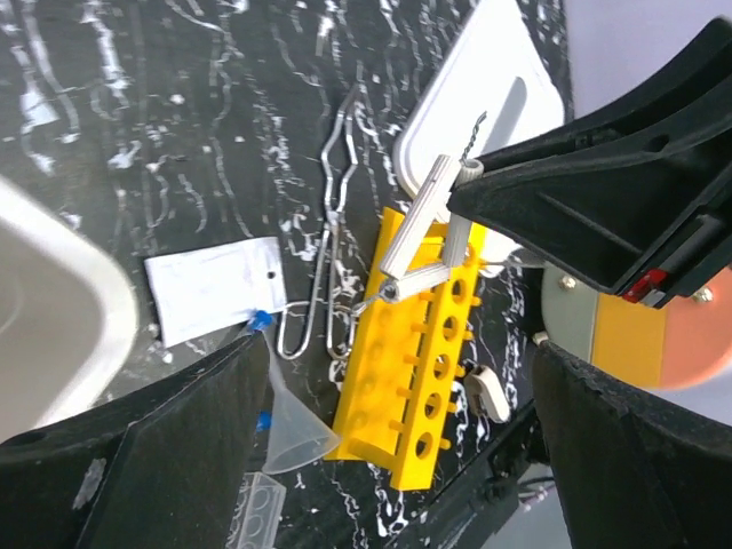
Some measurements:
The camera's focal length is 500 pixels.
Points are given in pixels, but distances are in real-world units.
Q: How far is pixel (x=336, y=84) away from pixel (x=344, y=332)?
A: That's roughly 21.5 cm.
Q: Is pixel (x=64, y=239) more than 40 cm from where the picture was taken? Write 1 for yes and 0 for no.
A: 0
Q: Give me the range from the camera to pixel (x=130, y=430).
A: It's roughly 7.7 cm from the lens.
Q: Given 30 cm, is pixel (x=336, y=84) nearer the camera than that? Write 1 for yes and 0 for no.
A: 0
